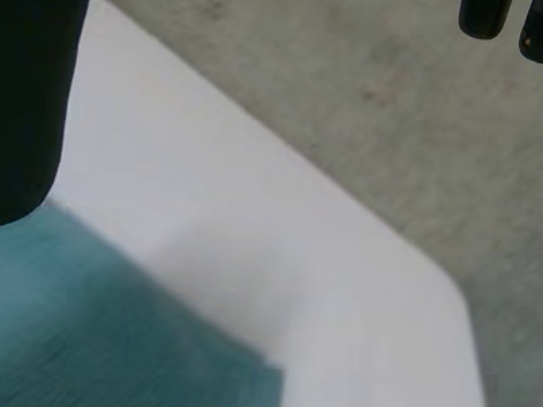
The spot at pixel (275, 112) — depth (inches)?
25.0 in

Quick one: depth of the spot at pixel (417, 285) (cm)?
56.3 cm

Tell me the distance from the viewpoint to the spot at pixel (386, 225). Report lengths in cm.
64.4 cm

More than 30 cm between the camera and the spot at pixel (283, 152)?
Yes

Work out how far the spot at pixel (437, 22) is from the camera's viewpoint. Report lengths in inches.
21.8 in

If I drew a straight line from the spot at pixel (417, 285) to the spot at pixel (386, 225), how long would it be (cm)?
10.3 cm

